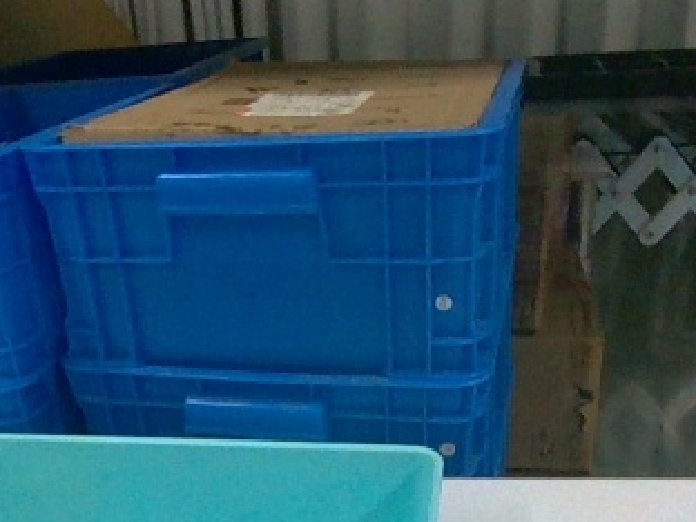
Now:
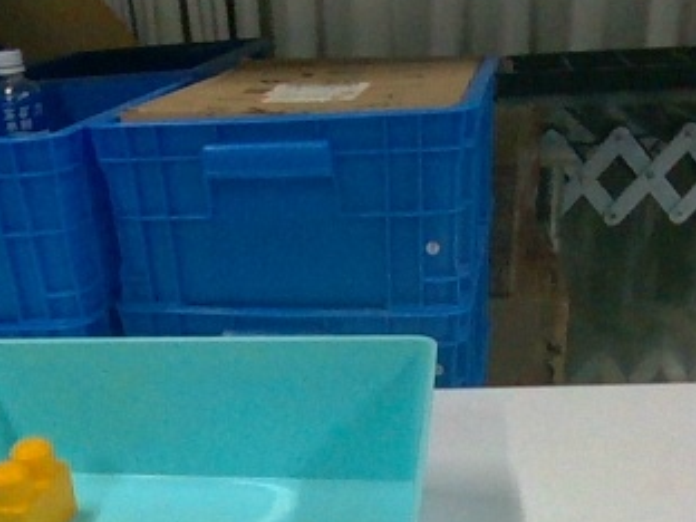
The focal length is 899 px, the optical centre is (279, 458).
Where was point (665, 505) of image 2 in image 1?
out of view
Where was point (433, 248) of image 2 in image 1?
[445, 303]
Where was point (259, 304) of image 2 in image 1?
[232, 363]
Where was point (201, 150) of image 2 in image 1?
[157, 180]
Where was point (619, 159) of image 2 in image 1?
[657, 172]
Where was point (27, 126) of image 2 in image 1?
out of view
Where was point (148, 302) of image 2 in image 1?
[99, 360]
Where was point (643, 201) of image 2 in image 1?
[683, 219]
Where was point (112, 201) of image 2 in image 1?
[54, 239]
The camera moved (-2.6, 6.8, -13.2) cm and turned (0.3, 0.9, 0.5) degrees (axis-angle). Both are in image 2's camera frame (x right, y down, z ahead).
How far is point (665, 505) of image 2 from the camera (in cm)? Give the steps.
In image 1: out of view, so can't triangulate
Estimated depth ≈ 53.5 cm
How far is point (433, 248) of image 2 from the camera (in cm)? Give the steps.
In image 1: (445, 303)
Lens distortion: small
Corrected for the turn = (445, 303) rotated by (-0.3, -0.9, -0.5) degrees = (429, 307)
Disparity in y = 307 − 248 = 59 px
Pixels from centre = 307 − 458 = -151 px
Depth = (focal length × move down − pixels from centre × move ahead) / disparity = (899 × 6.8 − (-151) × (-13.2)) / 59 = (6113.2 − 1993.2) / 59 = 4120 / 59 = 69.8 cm
